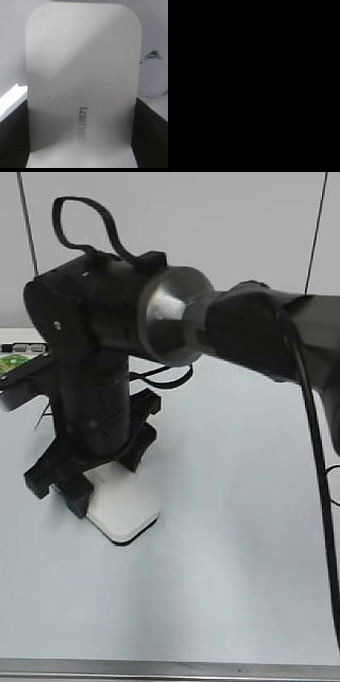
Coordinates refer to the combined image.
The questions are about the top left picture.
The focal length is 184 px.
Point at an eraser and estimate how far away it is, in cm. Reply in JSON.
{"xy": [81, 83], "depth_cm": 9.8}
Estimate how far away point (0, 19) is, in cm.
13.6
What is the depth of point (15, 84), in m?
0.15
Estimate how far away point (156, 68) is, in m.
0.14
